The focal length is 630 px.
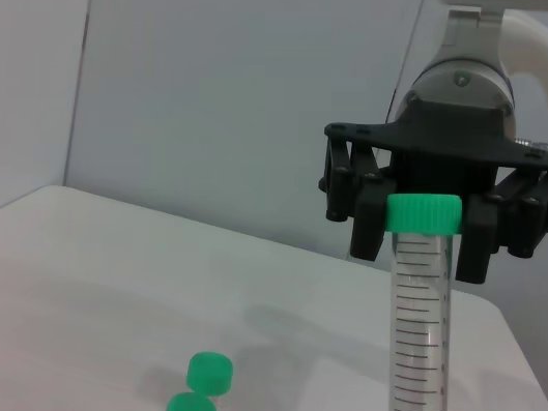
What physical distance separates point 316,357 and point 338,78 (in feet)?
1.169

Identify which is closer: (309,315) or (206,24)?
(309,315)

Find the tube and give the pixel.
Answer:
(419,339)

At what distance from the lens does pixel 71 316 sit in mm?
514

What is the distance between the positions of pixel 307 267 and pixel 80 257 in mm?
264

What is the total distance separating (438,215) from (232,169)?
558 mm

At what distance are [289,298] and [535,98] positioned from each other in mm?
373

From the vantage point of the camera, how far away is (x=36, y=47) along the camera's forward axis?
2.189 ft

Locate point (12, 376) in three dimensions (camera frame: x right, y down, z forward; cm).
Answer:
(-17.4, 11.4, 42.3)

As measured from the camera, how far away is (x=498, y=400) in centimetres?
56.4

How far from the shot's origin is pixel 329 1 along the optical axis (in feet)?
2.427

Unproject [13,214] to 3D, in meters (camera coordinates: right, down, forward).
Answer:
(-0.278, 0.010, 0.674)

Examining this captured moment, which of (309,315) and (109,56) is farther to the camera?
(109,56)

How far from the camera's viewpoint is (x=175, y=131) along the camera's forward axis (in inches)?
31.37

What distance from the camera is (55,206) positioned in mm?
727

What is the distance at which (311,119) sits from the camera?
77.7cm

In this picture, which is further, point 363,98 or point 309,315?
point 363,98

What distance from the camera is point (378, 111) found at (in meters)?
0.767
